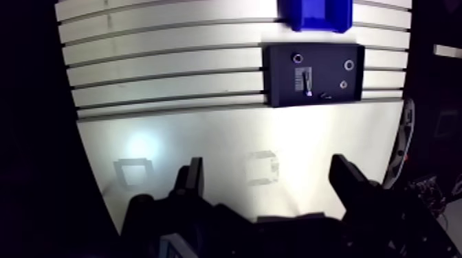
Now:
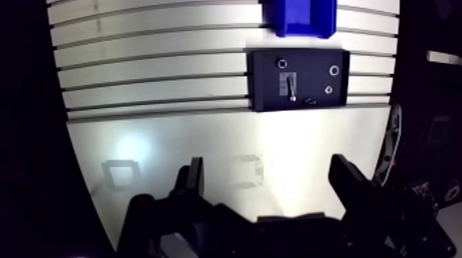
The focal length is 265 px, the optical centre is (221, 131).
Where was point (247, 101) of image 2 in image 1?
[262, 96]
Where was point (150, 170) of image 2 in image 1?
[163, 169]
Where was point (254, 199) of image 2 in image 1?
[269, 195]
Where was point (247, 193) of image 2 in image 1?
[262, 190]
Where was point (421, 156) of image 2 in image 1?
[428, 150]
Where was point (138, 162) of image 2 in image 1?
[151, 161]
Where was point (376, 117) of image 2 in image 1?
[389, 112]
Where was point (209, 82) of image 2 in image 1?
[224, 78]
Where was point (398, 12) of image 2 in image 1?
[410, 7]
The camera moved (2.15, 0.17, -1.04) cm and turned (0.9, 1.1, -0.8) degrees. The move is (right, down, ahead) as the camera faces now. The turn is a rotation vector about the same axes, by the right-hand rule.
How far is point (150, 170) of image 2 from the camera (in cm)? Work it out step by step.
Same point in image 1: (163, 169)
Lens distortion: small
Without the rotation = (163, 169) rotated by (-0.9, -1.1, 0.8) degrees = (157, 173)
Disparity in x = 157 - 150 = 7 px, too small to triangulate
Estimated depth ≈ 61.5 cm
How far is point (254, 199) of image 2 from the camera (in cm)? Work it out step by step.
Same point in image 1: (269, 195)
Lens distortion: small
Without the rotation = (269, 195) rotated by (-0.9, -1.1, 0.8) degrees = (263, 200)
Disparity in x = 263 - 254 = 9 px, too small to triangulate
Estimated depth ≈ 66.7 cm
